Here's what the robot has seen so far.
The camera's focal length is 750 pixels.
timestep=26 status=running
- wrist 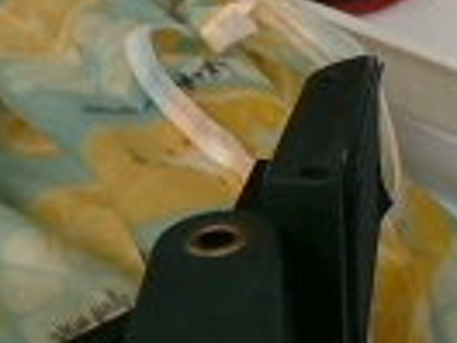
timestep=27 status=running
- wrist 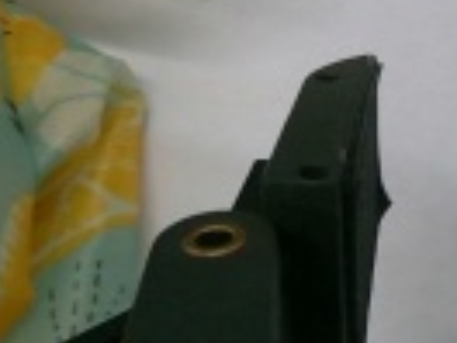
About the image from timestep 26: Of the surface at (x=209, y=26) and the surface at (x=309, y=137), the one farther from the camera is the surface at (x=209, y=26).
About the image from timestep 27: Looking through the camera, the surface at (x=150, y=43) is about 8.2 inches away.
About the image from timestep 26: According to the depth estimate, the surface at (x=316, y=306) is 3.1 inches from the camera.
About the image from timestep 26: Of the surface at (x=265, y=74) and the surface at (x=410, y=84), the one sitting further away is the surface at (x=410, y=84).
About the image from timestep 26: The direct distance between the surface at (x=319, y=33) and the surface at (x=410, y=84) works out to 1.9 inches.
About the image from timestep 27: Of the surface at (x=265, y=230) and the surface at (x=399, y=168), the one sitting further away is the surface at (x=399, y=168).
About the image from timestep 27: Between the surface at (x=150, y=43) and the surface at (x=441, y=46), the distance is 3.1 inches.
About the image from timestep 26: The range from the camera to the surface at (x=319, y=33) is 7.0 inches.
